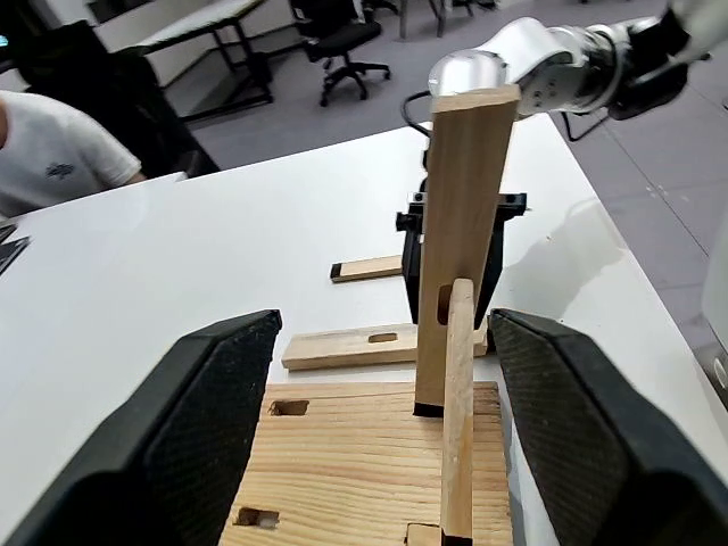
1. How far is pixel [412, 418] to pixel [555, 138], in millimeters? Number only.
471
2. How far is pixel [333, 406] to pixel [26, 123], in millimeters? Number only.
1039
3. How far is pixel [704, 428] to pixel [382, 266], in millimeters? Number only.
307
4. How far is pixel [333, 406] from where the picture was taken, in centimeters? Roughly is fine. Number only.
30
